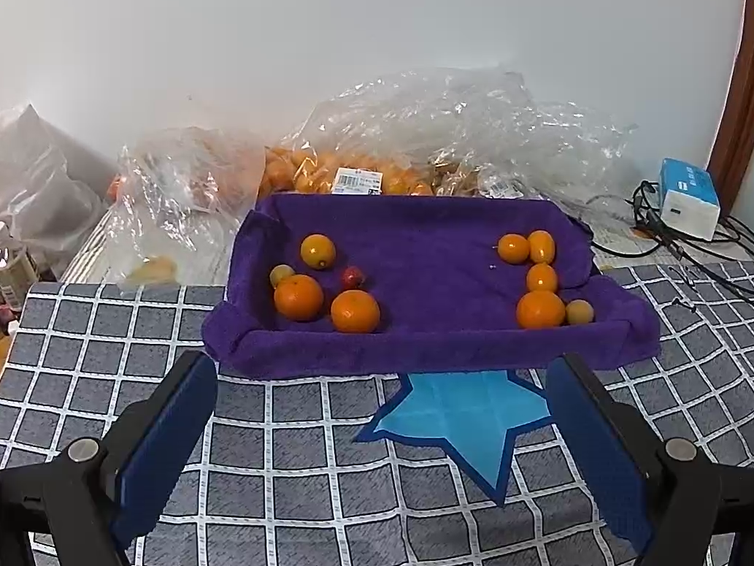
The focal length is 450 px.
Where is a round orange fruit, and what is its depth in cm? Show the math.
Location: (354, 311)
Endpoints: (330, 310), (379, 310)
Apparent span = 379 − 330 = 49 px
Real span ≈ 3.9 cm
Depth = focal length × real span / apparent span = 450 × 3.9 / 49 = 35.8 cm
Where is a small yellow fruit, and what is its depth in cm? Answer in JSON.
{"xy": [581, 311], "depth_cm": 36.8}
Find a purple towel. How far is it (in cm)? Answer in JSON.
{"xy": [439, 281], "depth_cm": 42.3}
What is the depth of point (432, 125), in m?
0.56
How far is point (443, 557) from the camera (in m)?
0.21
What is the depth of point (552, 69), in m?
0.57
